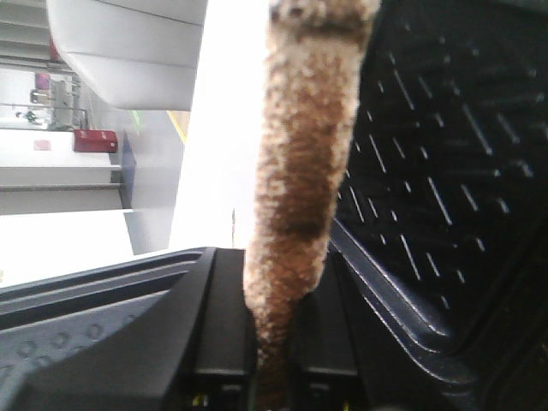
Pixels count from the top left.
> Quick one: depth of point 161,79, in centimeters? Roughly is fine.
115 centimeters
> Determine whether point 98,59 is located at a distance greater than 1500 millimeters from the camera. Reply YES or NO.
NO
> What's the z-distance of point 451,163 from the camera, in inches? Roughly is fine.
5 inches
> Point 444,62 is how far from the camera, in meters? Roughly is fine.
0.13 meters
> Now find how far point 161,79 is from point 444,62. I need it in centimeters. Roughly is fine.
111 centimeters
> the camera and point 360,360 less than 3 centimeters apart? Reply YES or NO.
NO
